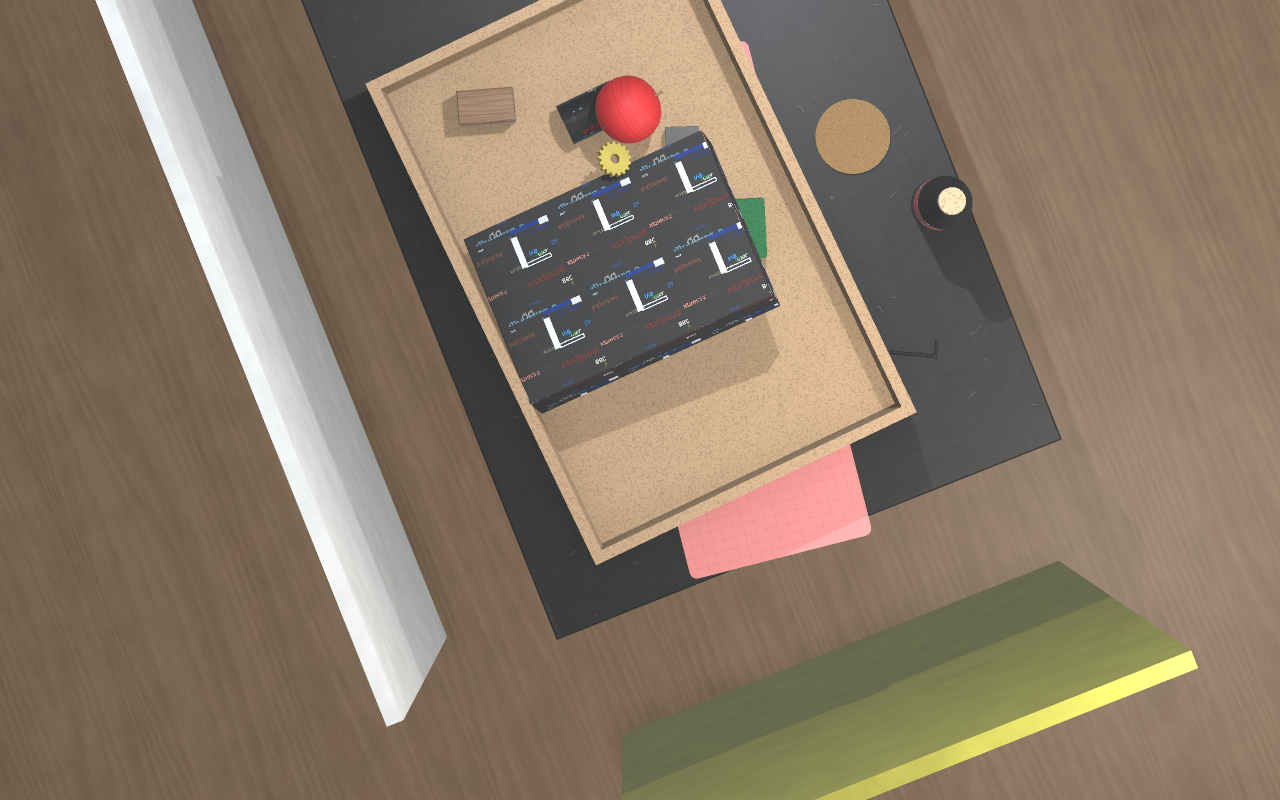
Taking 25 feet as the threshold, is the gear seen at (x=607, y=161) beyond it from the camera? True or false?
false
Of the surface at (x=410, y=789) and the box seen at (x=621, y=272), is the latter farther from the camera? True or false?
false
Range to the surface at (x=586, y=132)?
approximately 15.3 feet
